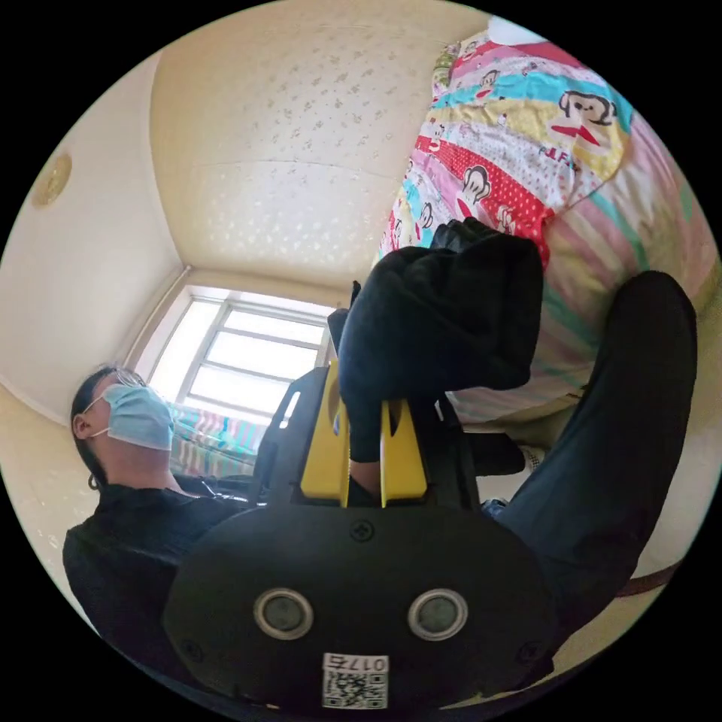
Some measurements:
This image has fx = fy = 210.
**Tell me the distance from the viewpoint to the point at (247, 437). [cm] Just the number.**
121.0

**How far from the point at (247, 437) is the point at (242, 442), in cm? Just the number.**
5.0

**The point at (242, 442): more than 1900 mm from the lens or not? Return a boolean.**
false

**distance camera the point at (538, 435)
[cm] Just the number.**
52.5

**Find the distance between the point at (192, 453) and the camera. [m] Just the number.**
0.995

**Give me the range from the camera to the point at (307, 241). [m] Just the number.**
1.596

